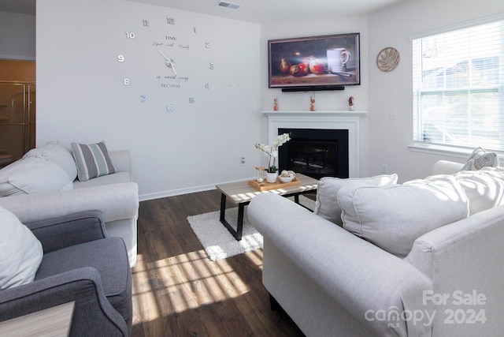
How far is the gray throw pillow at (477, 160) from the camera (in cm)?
200.4
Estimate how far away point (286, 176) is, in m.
3.242
